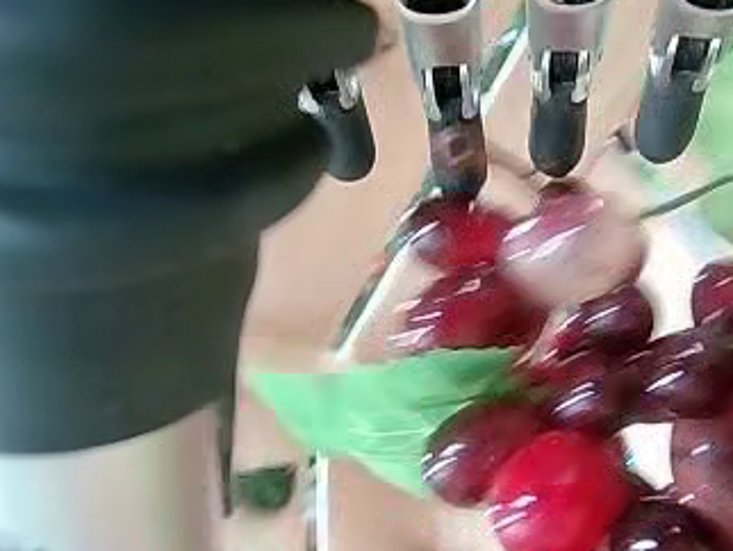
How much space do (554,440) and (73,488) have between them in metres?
0.079

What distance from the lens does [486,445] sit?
0.423 feet

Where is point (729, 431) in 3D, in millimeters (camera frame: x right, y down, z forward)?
(56, 24, 103)

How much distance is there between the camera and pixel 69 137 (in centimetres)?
5.3

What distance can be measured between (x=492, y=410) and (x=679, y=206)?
0.659 feet

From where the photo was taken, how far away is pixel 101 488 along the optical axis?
0.073 m

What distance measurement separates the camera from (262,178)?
0.207ft

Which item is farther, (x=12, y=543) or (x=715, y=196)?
(x=715, y=196)

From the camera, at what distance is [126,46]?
51 mm

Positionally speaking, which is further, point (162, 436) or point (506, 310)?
point (506, 310)

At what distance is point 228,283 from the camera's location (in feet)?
0.233

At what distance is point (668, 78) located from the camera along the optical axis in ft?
0.458

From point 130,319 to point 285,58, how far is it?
0.083 feet

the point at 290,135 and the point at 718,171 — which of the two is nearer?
the point at 290,135

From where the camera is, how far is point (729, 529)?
10.0cm

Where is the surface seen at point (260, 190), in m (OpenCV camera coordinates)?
(-0.009, -0.007, 0.063)

